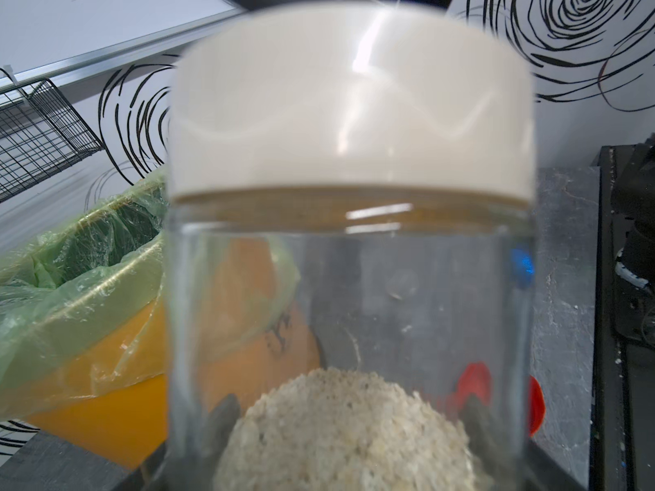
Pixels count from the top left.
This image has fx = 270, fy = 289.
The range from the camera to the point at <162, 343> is 18.0 cm.
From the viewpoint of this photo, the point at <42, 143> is 48.5 cm away.
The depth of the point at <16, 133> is 45.9 cm.
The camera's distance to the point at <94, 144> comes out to 54.3 cm.
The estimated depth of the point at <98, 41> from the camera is 52.6 cm.
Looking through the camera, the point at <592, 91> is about 45.8 cm away.
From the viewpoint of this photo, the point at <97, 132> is 54.9 cm away.
